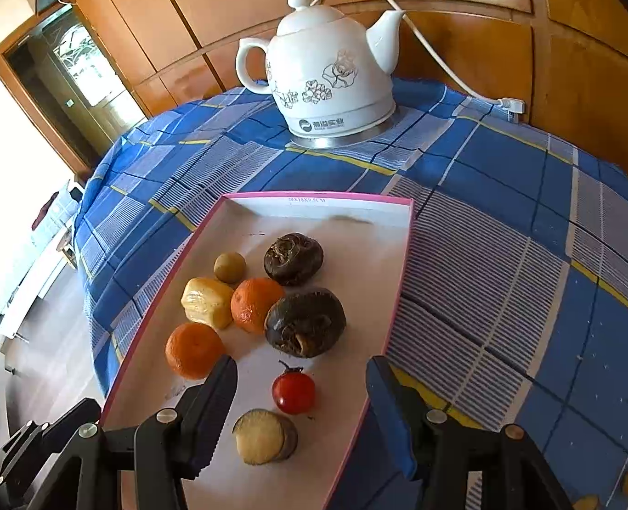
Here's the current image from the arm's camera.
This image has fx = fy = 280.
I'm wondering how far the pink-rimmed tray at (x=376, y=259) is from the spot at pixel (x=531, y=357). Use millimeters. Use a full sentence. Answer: Going straight from the spot at pixel (x=531, y=357) to the pink-rimmed tray at (x=376, y=259) covers 134 millimeters.
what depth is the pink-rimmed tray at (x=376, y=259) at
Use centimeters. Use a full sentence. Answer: The camera is separated from the pink-rimmed tray at (x=376, y=259) by 20.5 centimeters.
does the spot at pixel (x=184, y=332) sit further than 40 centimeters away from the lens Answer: nope
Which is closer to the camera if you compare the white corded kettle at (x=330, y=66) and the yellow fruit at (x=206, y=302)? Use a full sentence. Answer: Of the white corded kettle at (x=330, y=66) and the yellow fruit at (x=206, y=302), the shallower in depth is the yellow fruit.
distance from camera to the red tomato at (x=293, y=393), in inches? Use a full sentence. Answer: The range from the camera to the red tomato at (x=293, y=393) is 5.6 inches.
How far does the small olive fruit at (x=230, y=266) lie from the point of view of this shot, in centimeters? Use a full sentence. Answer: The camera is separated from the small olive fruit at (x=230, y=266) by 22.0 centimeters.
